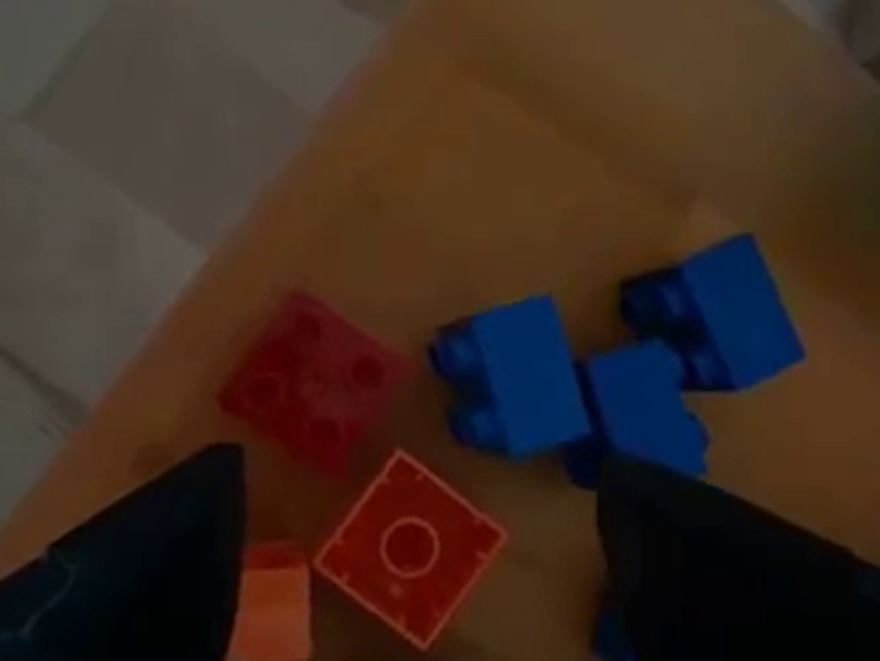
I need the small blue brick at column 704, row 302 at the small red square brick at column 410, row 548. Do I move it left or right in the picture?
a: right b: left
b

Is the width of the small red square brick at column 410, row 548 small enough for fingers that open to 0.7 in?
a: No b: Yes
a

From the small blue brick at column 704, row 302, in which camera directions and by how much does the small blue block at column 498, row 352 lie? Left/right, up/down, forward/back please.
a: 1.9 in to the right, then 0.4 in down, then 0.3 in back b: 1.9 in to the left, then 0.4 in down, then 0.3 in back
b

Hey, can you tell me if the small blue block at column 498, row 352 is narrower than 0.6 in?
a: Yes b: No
b

